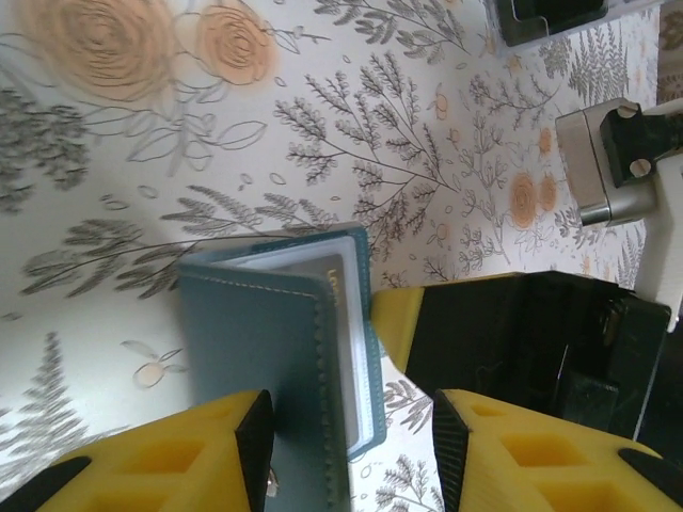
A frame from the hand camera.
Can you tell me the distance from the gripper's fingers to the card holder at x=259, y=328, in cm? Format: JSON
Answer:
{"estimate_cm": 2.8}
